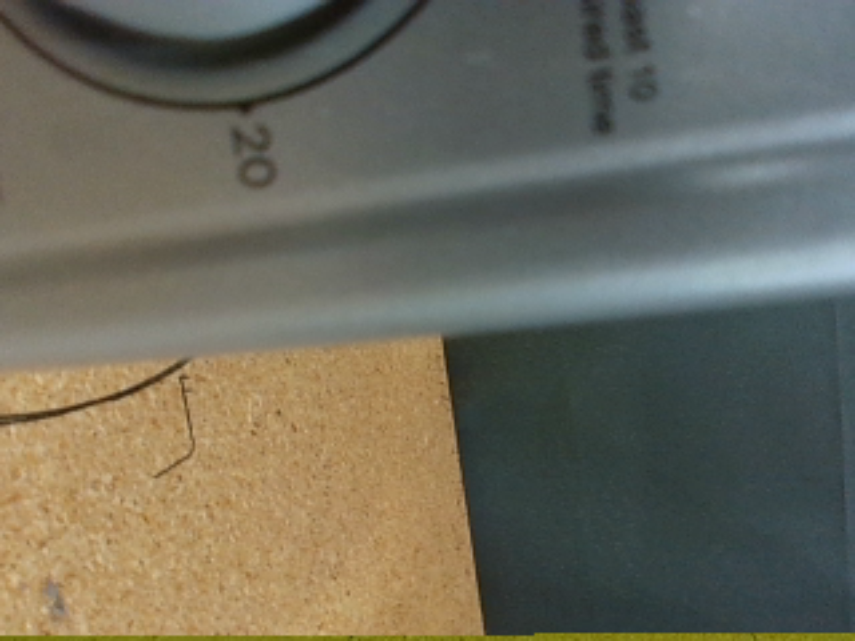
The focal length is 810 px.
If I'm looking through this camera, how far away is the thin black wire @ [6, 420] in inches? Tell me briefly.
The distance between the lens and the thin black wire @ [6, 420] is 6.9 in.
